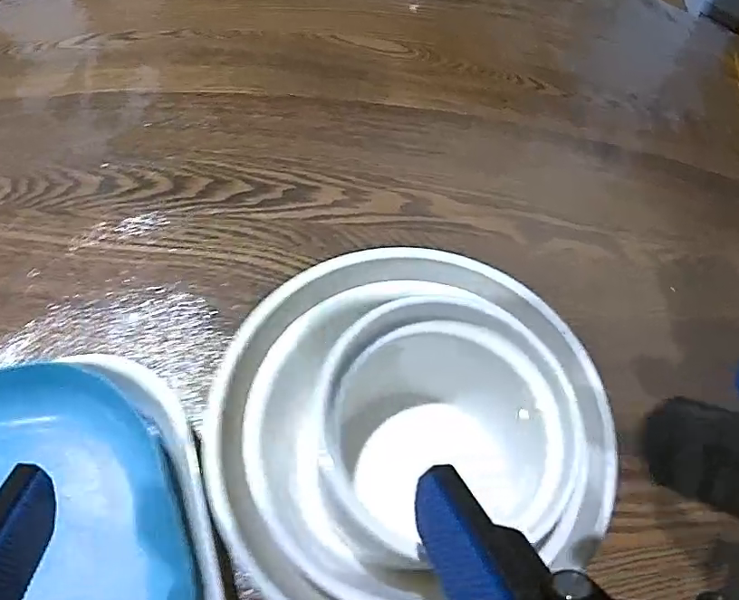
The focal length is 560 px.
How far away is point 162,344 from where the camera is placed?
0.751 ft

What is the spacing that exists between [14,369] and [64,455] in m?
0.039

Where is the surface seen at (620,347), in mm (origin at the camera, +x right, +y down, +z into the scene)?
(135, 23, 273)

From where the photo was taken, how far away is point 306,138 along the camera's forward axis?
30.9 cm

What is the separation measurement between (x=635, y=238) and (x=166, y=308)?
0.274 meters

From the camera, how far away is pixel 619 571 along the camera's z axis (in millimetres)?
212

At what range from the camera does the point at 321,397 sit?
0.156 metres

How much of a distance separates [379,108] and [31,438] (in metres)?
0.270

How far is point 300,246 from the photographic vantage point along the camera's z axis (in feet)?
0.881

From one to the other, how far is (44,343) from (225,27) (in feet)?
0.882

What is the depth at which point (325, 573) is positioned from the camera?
0.143 m

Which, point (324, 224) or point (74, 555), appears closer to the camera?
point (74, 555)

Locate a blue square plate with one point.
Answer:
[67, 505]

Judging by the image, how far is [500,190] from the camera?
1.028 feet

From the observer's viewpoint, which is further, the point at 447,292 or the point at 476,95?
the point at 476,95

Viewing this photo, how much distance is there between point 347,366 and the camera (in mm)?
167

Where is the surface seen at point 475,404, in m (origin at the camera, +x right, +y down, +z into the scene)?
(0.041, 0.039, 0.206)
